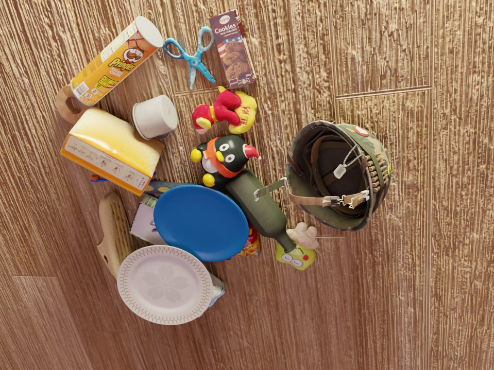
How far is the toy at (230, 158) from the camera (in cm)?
100.5
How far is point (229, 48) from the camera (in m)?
0.914
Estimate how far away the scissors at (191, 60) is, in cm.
97.5
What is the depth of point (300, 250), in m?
1.065
